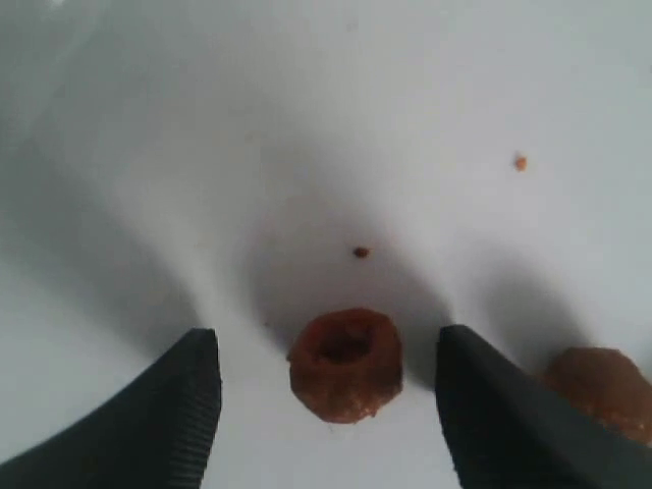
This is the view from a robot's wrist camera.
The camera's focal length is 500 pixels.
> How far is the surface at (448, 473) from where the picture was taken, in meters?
0.13 meters
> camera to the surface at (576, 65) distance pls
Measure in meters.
0.12 meters
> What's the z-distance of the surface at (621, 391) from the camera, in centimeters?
10 centimeters
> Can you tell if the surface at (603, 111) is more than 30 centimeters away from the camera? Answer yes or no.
no
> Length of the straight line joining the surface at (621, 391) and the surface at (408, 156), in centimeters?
7 centimeters
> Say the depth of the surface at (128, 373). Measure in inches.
5 inches
